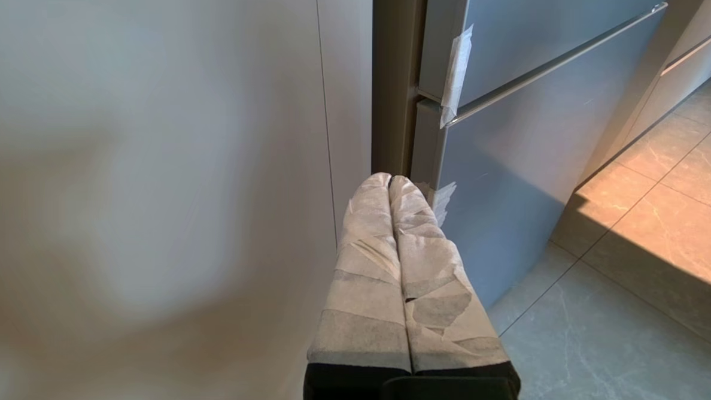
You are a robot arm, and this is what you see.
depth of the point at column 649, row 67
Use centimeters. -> 113.4 cm
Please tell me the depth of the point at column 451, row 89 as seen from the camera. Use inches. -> 16.2 in
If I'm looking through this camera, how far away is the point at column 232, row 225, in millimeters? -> 432 mm
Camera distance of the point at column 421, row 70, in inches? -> 17.4 in
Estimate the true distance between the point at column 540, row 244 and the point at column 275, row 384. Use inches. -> 31.3 in
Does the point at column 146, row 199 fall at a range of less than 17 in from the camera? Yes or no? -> yes
